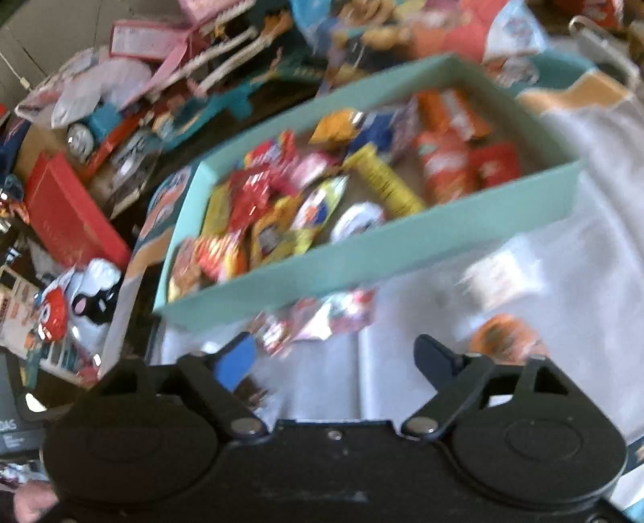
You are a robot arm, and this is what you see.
Please tell me the depth of pixel (x=517, y=66) as seen from the camera.
(a) 519 millimeters
(b) 937 millimeters
(c) 288 millimeters
c
i need the depth for pixel (x=461, y=343)
(a) 182 millimeters
(b) 377 millimeters
(c) 88 millimeters
(d) 780 millimeters
a
Camera-to-pixel (x=414, y=282) range?
(a) 220 millimeters
(b) 68 millimeters
(c) 38 millimeters
(d) 123 millimeters
a
